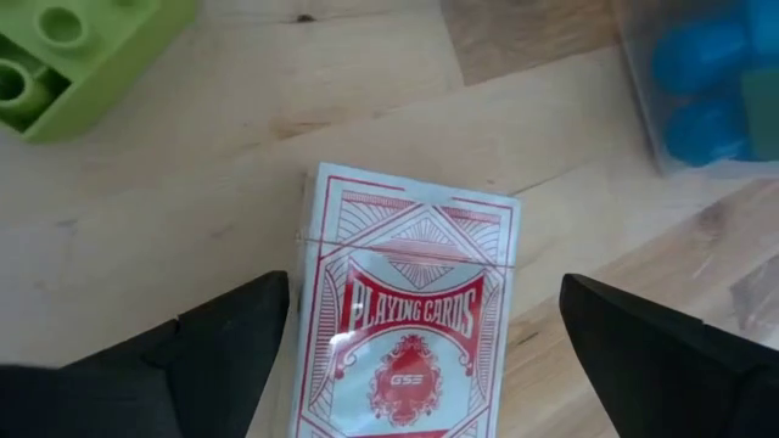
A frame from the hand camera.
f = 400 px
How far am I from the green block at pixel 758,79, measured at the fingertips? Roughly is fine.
The fingertips are 5 inches from the green block at pixel 758,79.
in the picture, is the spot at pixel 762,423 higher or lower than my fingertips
In the picture, the spot at pixel 762,423 appears lower than the fingertips.
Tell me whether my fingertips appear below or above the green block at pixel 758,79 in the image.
The fingertips appear below the green block at pixel 758,79 in the image.
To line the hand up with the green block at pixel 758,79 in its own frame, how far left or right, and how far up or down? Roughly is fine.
To line the gripper up with the green block at pixel 758,79 in its own frame, it should move 5 inches to the right and 2 inches up.
